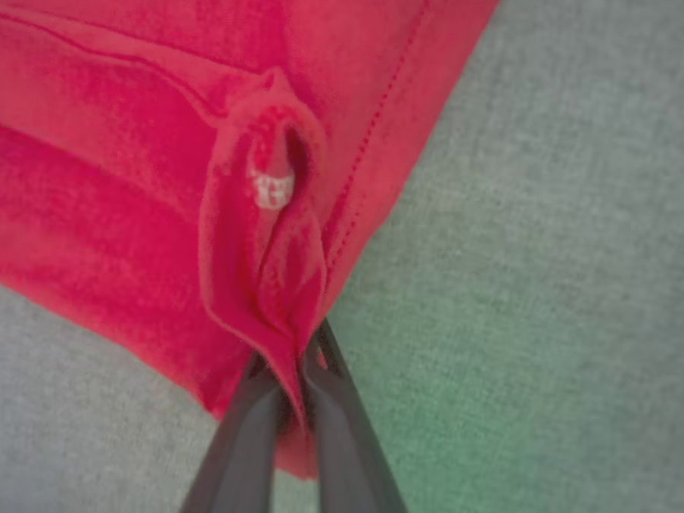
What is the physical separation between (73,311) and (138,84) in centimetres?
6.4

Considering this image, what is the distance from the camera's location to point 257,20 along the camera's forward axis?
87 mm

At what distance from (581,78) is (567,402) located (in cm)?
8.5

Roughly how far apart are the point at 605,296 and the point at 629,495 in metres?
0.057

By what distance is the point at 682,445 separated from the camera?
0.108 metres

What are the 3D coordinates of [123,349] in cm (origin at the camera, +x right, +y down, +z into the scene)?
(-6.3, 2.7, 10.0)

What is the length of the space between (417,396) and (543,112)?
0.082 metres

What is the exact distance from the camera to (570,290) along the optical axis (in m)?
0.104

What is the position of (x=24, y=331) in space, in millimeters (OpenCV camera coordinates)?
(-96, 23, 99)

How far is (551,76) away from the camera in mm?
101

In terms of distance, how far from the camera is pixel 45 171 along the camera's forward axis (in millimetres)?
89

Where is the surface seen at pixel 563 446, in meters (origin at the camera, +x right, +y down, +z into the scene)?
(0.060, 0.052, 0.107)

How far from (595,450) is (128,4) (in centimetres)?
17.0

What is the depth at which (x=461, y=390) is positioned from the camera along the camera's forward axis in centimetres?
10.5

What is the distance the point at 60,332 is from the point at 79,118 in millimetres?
62

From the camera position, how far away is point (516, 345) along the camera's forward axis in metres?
0.104

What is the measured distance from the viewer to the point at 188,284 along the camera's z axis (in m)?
0.093

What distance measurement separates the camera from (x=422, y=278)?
0.102 m
